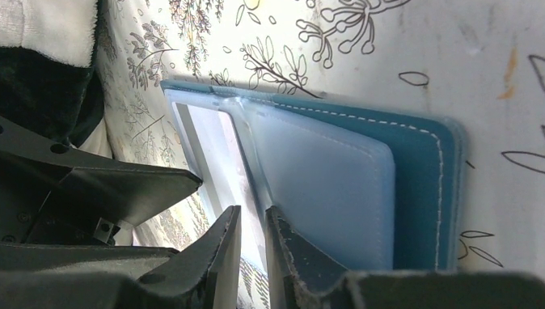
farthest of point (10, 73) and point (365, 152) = Point (10, 73).
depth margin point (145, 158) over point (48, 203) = 0.14 metres.
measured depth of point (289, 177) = 0.12 metres.
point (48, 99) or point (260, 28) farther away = Point (48, 99).
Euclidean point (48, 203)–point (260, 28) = 0.16 metres.
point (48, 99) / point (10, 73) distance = 0.03 metres.
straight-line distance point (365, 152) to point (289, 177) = 0.04 metres.
